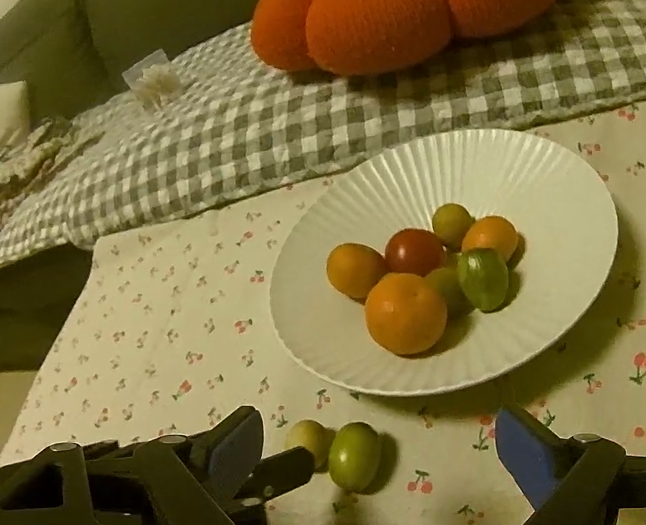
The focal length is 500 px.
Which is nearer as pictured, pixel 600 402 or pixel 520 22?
pixel 600 402

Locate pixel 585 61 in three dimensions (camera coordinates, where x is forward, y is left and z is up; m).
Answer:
(0.350, -0.211, 0.171)

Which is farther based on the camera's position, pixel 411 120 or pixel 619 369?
pixel 411 120

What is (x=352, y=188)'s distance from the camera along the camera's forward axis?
1.190ft

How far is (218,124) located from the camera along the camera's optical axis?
1.675 feet

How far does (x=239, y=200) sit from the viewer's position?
0.495 m

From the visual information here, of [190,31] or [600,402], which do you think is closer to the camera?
[600,402]

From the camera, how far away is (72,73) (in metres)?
1.074

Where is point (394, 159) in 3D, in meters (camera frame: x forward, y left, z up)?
(0.362, -0.052, 0.077)

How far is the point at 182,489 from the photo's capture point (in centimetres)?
7.5

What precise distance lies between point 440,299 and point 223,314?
20.3 centimetres

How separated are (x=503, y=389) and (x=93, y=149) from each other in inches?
30.58

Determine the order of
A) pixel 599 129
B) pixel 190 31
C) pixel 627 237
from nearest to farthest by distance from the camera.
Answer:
1. pixel 627 237
2. pixel 599 129
3. pixel 190 31

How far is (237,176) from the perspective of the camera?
485 mm

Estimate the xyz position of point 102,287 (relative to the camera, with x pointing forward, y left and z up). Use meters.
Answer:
(0.525, 0.248, -0.025)

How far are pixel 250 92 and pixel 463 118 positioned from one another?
244mm

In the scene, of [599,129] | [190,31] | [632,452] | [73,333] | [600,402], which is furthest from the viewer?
[190,31]

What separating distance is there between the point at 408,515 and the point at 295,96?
1.282 feet

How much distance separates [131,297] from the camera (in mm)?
479

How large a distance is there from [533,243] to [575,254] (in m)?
0.037

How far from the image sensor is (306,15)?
0.412m

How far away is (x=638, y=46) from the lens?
33.3 cm

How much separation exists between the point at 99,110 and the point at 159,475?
3.677 ft
